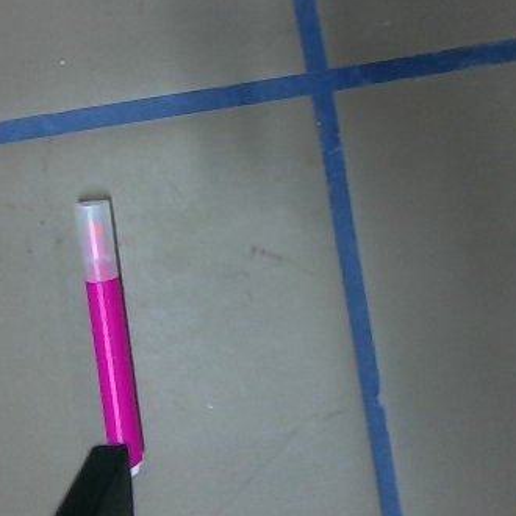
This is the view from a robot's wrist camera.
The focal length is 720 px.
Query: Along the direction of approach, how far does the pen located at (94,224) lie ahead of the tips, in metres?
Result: 0.179 m.
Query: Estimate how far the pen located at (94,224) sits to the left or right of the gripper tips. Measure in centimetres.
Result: 10.5 cm left.
